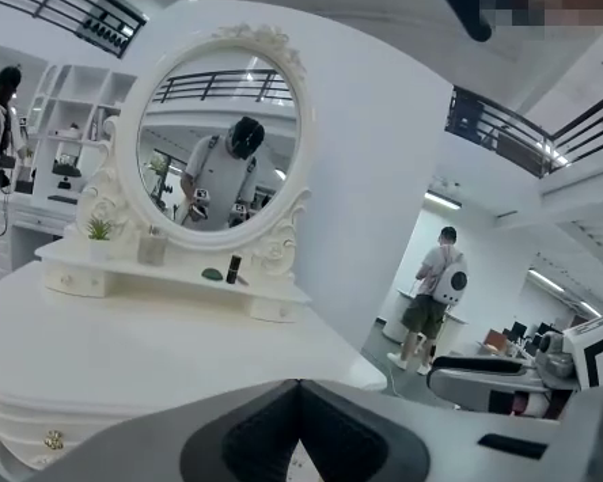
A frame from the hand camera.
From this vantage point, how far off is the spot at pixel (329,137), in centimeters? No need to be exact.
~90 centimeters
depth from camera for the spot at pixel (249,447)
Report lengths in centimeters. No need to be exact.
~5 centimeters
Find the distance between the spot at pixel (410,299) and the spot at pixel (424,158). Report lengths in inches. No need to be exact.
~97 inches
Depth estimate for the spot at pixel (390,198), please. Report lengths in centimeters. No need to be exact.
~86 centimeters
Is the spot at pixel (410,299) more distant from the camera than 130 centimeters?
Yes
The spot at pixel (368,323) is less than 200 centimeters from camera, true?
Yes
